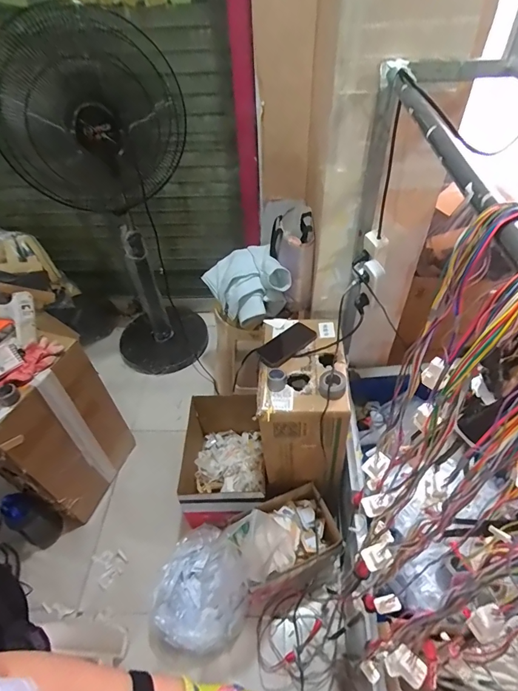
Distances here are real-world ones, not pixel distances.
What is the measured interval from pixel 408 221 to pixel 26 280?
4.893ft

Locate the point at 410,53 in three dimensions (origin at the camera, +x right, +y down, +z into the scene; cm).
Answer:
(28.7, -55.2, 72.7)

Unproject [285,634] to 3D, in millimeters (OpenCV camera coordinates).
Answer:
(73, 795, 1058)

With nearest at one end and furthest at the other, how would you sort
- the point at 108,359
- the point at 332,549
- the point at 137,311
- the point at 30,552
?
the point at 332,549, the point at 30,552, the point at 108,359, the point at 137,311

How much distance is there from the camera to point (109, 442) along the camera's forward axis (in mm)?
1346

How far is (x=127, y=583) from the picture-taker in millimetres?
1167

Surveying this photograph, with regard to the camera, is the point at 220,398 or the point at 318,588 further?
the point at 220,398

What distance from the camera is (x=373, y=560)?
54.8 cm

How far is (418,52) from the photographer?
0.725m

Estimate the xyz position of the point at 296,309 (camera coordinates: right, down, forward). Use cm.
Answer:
(12.7, -12.1, 130.9)

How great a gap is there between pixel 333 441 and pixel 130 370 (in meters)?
1.103

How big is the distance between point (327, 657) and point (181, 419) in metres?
0.887

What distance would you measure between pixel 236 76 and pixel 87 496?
1484 millimetres

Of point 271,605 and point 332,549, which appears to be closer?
point 332,549

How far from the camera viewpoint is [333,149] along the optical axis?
2.794 ft

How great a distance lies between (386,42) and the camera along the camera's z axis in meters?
0.714

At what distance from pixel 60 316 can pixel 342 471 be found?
4.608ft

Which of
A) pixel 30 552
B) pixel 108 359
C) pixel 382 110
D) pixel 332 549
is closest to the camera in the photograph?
pixel 382 110

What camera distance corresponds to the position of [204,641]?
3.231ft

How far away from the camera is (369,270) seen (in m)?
0.886

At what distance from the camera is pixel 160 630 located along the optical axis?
38.24 inches

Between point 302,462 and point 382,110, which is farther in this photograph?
point 302,462

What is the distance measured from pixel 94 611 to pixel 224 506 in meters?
0.497
